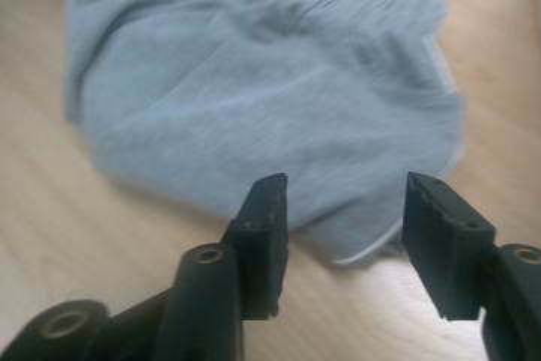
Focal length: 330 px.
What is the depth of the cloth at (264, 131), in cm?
22.2
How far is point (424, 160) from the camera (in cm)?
20.3
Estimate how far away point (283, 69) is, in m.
0.227
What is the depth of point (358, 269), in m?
0.186
